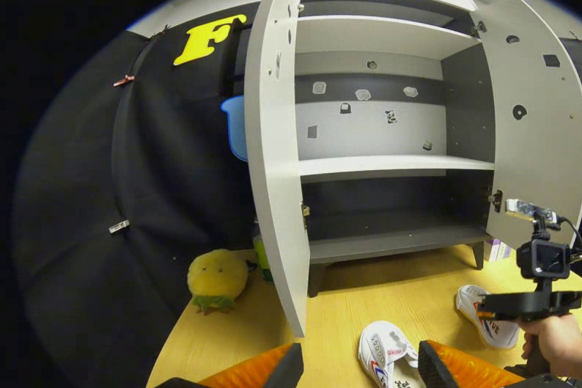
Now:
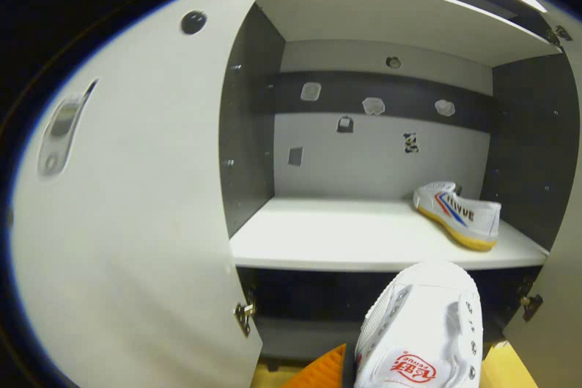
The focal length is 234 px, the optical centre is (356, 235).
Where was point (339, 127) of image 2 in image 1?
[341, 110]
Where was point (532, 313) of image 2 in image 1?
[499, 205]
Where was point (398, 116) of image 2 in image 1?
[380, 100]
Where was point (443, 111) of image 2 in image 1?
[409, 94]
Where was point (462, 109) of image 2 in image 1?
[422, 91]
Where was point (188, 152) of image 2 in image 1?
[289, 104]
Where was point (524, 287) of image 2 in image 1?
[488, 192]
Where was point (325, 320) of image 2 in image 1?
[354, 234]
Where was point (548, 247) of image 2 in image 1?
[493, 161]
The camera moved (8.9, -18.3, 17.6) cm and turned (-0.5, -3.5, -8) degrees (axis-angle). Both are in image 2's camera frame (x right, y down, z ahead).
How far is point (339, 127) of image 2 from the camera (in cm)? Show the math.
Match in image 1: (341, 110)
Lens distortion: too large to triangulate
Depth ≈ 43.8 cm
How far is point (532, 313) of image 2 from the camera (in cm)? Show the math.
Match in image 1: (499, 205)
Lens distortion: too large to triangulate
Depth ≈ 28.5 cm
